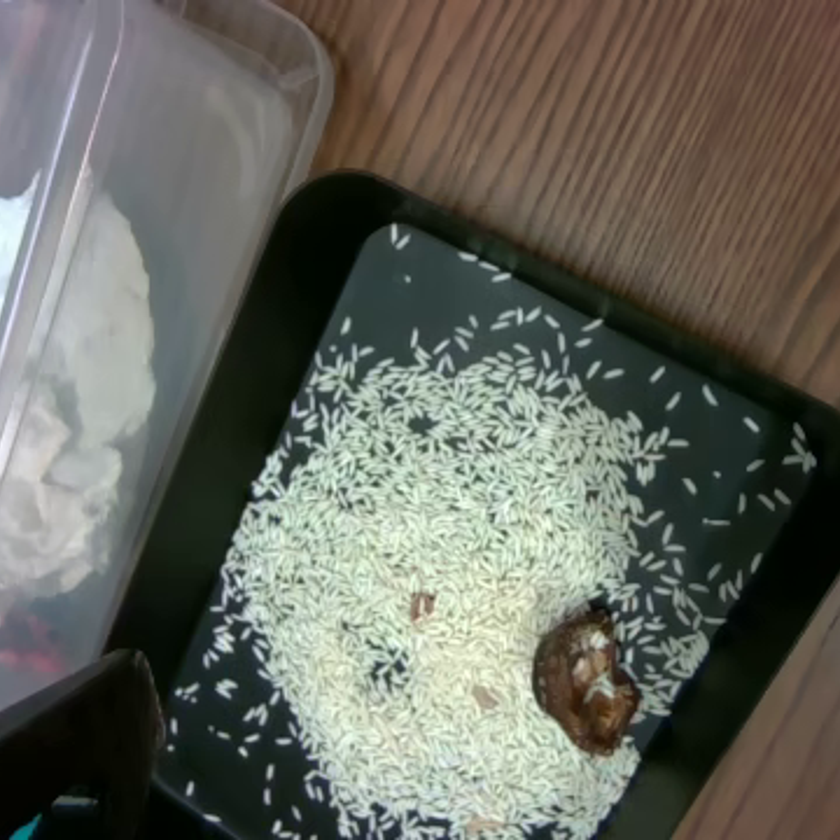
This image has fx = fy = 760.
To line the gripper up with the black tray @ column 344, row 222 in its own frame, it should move 5.7 centimeters left and 2.6 centimeters up.
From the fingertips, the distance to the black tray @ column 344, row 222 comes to 18.9 centimeters.
